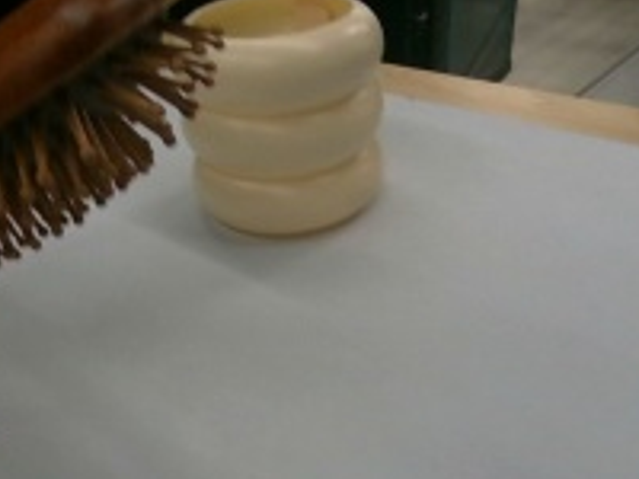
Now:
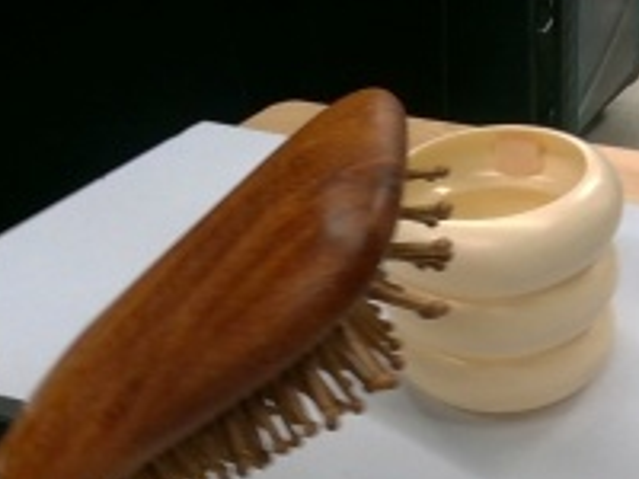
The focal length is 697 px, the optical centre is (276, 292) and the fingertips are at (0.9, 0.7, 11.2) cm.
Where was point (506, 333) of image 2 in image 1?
[276, 151]
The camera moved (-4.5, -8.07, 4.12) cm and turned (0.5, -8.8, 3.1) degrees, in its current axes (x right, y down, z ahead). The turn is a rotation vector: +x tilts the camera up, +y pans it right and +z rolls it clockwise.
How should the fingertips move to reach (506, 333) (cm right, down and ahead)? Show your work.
In image 1: (276, 151)
Lens distortion: small
Corrected for the turn = (276, 151) rotated by (-0.5, 8.8, -3.1) degrees = (376, 153)
Shift in y = 153 - 333 = -180 px
Pixels from centre = 153 - 292 = -139 px
Depth = (focal length * move down - pixels from centre * move ahead) / shift = (697 * (-8.07) - (-139) * 4.12) / (-180) = (-5624.79 - (-572.68)) / (-180) = -5052.11 / (-180) = 28.1 cm
Right of the camera = (x - centre x) * depth / focal length = (506 - 276) * 28.1 / 697 = 9.3 cm
Down from the camera = (y - centre y) * depth / focal length = (333 - 292) * 28.1 / 697 = 1.7 cm
Offset = (right, down, depth) - fingertips = (9.3, 1.7, 28.1) - (0.9, 0.7, 11.2) = (8.4, 1.0, 16.9) cm
Between the fingers? no
